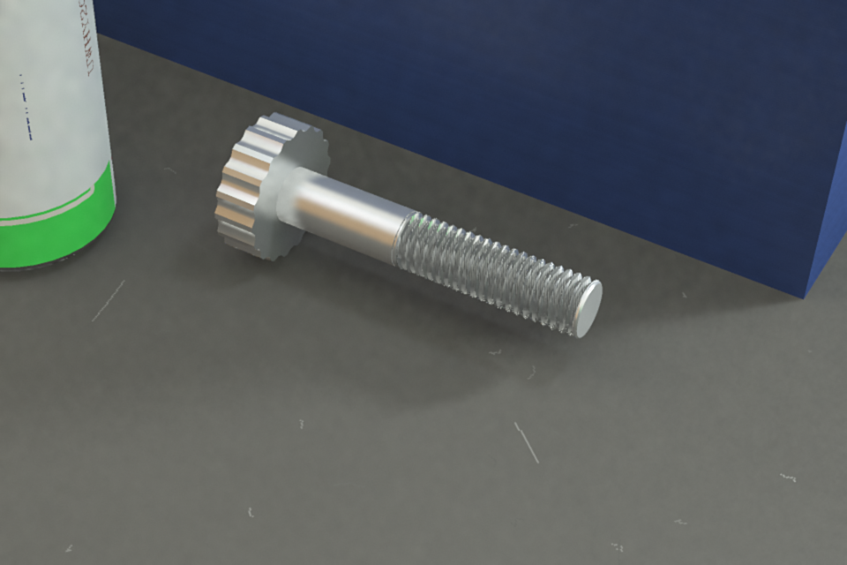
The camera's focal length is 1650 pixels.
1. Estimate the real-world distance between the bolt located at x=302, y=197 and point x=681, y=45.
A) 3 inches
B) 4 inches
B
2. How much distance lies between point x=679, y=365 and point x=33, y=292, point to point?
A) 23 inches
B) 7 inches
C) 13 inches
B
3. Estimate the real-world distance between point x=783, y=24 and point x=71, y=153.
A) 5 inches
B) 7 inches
B
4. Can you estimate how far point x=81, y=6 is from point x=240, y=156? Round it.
2 inches
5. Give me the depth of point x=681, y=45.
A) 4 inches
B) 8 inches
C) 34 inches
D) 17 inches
D
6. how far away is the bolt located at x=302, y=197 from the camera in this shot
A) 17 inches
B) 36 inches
A
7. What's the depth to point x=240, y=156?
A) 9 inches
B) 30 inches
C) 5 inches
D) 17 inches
D
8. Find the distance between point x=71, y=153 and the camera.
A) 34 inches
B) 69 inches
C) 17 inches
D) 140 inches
C
